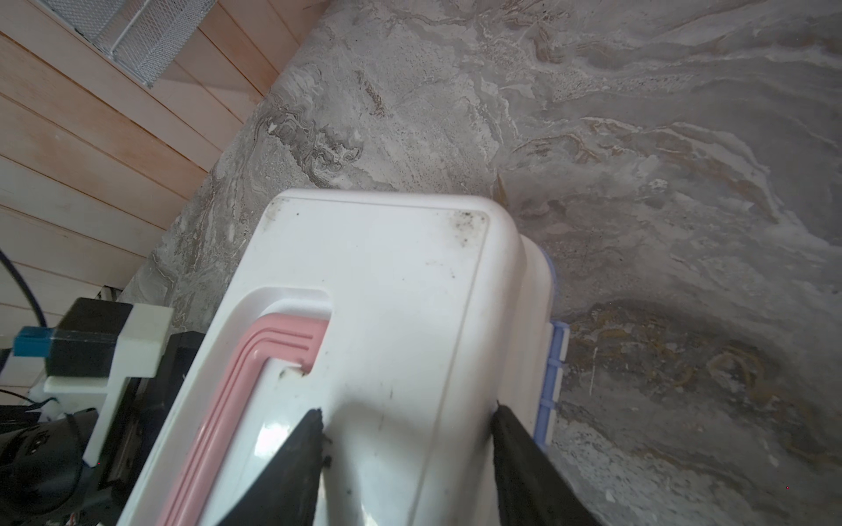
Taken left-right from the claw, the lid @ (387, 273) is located 4 millimeters to the left.
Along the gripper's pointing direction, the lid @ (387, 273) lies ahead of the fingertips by 32 millimeters.
